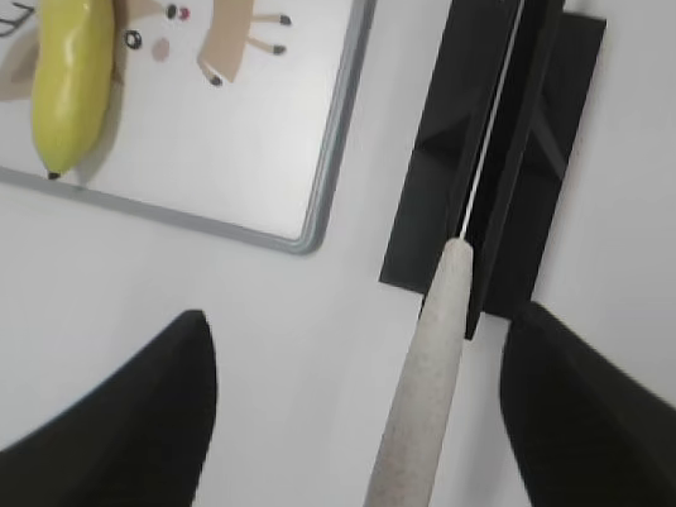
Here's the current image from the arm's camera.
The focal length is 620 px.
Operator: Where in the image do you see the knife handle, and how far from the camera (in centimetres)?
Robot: (415, 417), 18.5 centimetres
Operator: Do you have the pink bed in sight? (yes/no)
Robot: No.
